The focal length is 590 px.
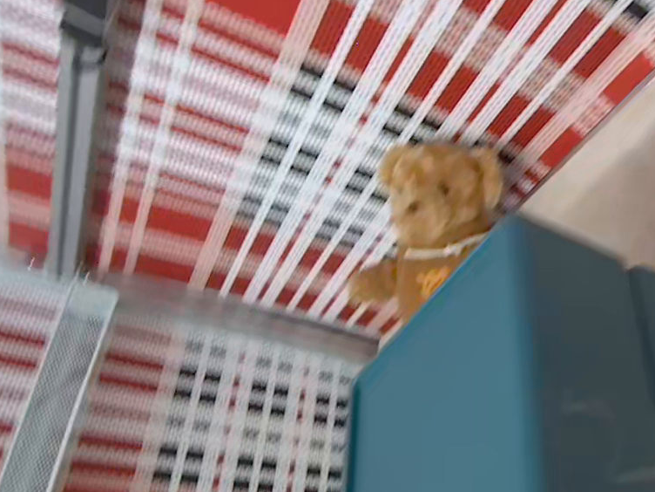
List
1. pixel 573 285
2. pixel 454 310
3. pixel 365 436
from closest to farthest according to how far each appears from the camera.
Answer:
pixel 573 285 < pixel 454 310 < pixel 365 436

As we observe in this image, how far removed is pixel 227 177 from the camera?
0.791 m

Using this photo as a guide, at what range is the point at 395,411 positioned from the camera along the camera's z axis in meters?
0.307

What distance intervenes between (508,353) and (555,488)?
53mm

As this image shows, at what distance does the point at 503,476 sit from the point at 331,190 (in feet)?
1.973

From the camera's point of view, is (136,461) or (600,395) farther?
(136,461)

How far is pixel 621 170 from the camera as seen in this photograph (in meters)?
0.529

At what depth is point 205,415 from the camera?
95.7cm

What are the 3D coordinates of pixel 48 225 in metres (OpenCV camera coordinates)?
(-0.340, -0.019, 0.915)

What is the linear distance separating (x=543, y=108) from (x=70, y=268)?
0.670 metres

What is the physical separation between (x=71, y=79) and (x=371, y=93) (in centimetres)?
26.6

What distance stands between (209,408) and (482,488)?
801mm

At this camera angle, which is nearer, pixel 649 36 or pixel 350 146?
pixel 649 36

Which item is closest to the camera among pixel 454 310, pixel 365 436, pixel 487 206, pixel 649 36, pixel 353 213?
pixel 454 310

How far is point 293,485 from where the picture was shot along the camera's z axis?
93.6 centimetres

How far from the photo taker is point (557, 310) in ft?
0.737

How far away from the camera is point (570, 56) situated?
22.25 inches

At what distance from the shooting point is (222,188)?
80.9 cm

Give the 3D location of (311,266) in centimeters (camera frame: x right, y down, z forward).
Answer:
(-1.4, 3.0, 92.6)

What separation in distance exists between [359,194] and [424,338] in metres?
0.494

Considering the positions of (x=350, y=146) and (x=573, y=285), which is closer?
(x=573, y=285)

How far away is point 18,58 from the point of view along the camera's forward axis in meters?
0.686

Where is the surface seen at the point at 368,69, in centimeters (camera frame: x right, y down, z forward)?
(4.8, -16.6, 62.6)
